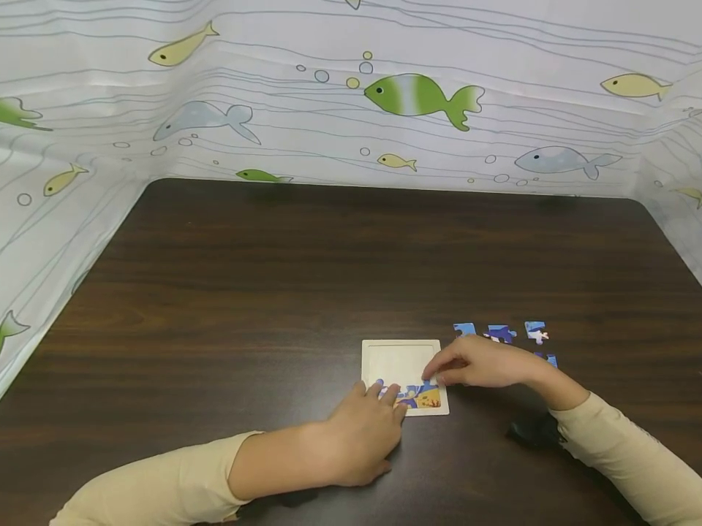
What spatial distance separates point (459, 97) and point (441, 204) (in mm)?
241

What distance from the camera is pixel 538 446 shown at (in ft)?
1.193

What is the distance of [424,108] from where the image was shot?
0.509 m

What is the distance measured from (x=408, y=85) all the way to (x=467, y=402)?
0.496m

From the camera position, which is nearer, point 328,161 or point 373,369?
point 373,369

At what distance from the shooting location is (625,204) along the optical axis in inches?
25.40

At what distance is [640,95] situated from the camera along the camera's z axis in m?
0.408

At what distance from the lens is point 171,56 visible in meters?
0.424

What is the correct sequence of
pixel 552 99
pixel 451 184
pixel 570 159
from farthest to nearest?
1. pixel 451 184
2. pixel 570 159
3. pixel 552 99

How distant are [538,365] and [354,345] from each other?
0.781ft

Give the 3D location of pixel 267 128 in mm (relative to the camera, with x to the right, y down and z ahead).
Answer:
(-131, -240, 571)

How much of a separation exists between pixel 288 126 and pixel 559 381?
545mm

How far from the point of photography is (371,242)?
602 millimetres

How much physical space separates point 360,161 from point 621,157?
43.9 centimetres

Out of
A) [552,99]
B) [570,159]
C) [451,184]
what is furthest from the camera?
[451,184]

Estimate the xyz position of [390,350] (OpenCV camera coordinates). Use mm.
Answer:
(54, 133, 458)

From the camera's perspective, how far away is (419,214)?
65.3 centimetres

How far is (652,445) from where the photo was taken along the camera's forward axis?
0.296m

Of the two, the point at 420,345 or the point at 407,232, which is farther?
the point at 407,232

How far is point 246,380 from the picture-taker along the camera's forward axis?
1.475 feet

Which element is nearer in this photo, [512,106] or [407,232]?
[512,106]

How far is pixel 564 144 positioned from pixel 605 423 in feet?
1.455

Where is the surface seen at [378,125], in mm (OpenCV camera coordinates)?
(45, -240, 535)
